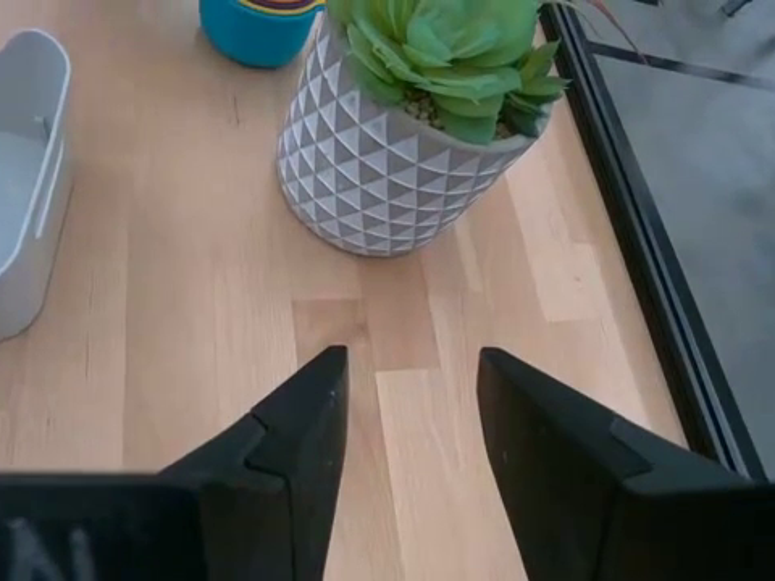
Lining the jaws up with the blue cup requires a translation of 3.4 in to the left and 3.6 in up.
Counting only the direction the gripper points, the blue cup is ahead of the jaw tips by 11.8 in.
